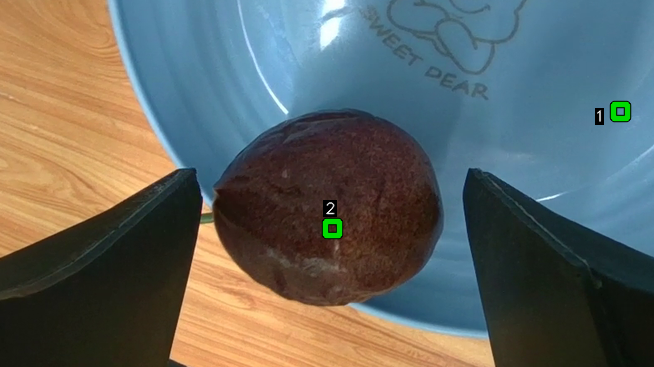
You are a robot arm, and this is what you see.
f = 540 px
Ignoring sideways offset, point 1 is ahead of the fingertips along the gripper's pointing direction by 14 millimetres.
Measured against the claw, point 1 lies right.
